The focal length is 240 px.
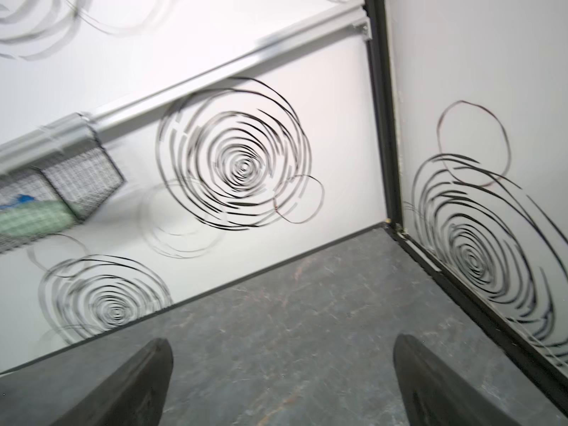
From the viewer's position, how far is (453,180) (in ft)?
1.269

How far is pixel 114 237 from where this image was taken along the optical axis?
55.2cm

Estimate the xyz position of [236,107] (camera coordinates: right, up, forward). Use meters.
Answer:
(-0.094, 0.195, 0.466)

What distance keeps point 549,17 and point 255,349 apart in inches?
20.72

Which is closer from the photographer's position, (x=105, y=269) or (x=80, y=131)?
(x=80, y=131)

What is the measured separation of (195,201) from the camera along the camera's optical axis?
540 millimetres

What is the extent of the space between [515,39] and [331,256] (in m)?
0.424

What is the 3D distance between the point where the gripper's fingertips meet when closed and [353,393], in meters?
0.308

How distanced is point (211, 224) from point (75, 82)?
342 millimetres

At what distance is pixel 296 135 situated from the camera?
50.4cm

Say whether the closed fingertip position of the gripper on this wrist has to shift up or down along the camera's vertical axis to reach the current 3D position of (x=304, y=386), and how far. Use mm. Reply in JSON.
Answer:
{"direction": "down", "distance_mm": 189}

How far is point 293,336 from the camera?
0.423 meters

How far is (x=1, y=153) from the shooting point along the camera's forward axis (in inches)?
16.01

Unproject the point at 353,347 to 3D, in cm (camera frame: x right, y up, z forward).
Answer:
(10.8, -19.6, 37.3)

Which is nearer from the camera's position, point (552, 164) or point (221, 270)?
point (552, 164)

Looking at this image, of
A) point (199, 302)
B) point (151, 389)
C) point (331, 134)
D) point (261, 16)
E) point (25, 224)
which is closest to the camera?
point (151, 389)

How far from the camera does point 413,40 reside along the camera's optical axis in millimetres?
368

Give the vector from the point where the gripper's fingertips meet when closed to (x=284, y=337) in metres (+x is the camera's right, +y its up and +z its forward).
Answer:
(0.002, -0.158, 0.333)

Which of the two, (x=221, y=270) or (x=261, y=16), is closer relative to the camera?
(x=261, y=16)

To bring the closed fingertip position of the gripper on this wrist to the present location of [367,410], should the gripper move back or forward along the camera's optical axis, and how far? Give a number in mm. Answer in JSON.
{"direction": "forward", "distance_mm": 211}

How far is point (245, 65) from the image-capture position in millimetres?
415

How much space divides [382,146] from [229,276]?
1.548 ft

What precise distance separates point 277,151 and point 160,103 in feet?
0.768

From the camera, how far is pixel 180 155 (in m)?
0.493

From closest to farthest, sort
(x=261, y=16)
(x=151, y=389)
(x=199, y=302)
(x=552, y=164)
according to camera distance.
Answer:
(x=151, y=389) < (x=552, y=164) < (x=261, y=16) < (x=199, y=302)

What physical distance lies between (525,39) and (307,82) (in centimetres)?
31.0

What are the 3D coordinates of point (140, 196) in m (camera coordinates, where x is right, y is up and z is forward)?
(-0.316, 0.034, 0.520)
